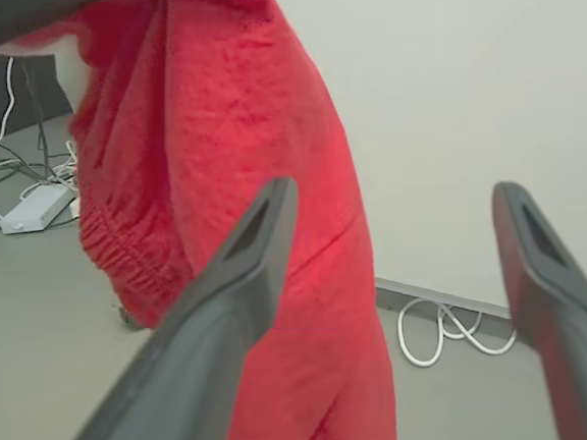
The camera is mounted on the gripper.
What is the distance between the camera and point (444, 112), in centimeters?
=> Close to 64.7 centimeters.
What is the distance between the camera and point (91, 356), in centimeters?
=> Close to 88.4 centimeters.
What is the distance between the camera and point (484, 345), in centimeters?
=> Close to 78.5 centimeters.
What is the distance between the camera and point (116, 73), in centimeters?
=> Close to 15.3 centimeters.
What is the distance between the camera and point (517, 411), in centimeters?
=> Close to 67.5 centimeters.
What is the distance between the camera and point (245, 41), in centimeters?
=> Close to 13.4 centimeters.
